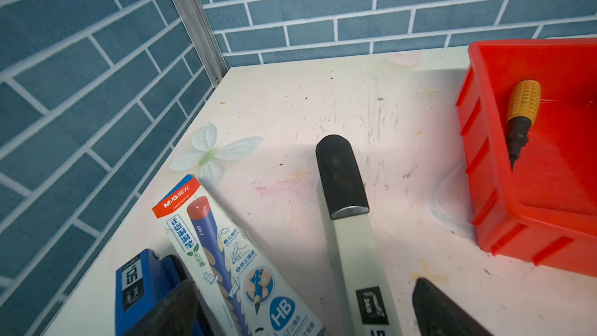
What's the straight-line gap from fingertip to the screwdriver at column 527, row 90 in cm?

26.9 cm

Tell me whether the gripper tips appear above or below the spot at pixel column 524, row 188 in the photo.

below

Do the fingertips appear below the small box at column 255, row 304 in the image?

no

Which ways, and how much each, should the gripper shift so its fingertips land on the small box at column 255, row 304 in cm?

left by 3.3 cm, down by 6.6 cm and forward by 3.0 cm

